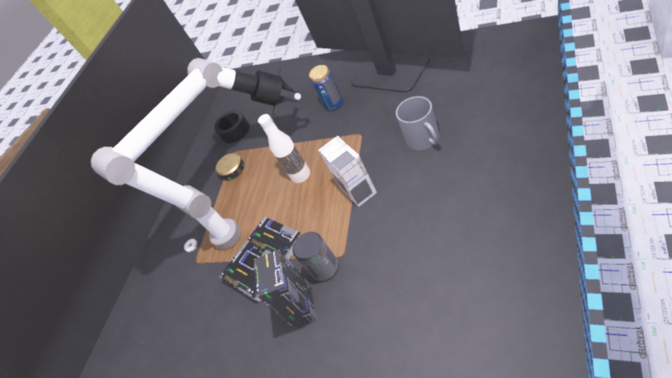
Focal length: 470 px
The jar located at (325,88) closer than 3 feet to the lens?
Nope.
How far is the jar located at (325,88) located from the monitor located at (386,36)?
Approximately 0.8 feet.
Give me the range from the camera to the can located at (229,166).
Approximately 4.7 feet.
